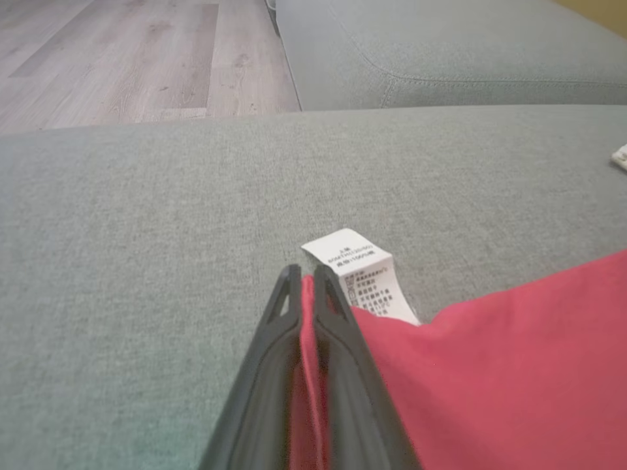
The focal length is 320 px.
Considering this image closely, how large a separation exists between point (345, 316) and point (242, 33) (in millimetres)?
1691

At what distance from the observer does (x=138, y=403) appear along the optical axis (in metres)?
0.101

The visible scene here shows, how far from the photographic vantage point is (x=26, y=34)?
1.368 metres

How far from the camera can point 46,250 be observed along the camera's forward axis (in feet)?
0.473

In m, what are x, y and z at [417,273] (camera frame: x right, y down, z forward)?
(0.045, 0.017, 0.139)

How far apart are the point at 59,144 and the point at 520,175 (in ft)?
0.992

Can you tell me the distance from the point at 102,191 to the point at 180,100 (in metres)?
0.980

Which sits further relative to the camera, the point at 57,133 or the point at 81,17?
the point at 81,17

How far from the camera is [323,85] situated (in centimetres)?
57.9

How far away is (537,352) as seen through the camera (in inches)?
4.60

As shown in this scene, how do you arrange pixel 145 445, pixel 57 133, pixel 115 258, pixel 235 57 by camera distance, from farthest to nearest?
pixel 235 57, pixel 57 133, pixel 115 258, pixel 145 445

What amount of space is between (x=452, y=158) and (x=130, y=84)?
3.972 ft

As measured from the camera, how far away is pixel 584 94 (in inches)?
17.68

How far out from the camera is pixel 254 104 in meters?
1.020

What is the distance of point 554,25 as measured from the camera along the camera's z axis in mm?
510

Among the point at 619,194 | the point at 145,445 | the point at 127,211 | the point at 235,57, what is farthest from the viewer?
the point at 235,57

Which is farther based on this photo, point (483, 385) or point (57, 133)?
point (57, 133)

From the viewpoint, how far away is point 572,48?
1.533 ft

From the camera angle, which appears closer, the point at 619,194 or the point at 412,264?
the point at 412,264

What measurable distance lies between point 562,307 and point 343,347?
0.109 m

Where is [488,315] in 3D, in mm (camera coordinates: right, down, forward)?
(68, 31, 123)

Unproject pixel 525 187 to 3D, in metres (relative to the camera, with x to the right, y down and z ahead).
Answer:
(0.121, -0.027, 0.185)

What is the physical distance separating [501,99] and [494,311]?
0.410 meters
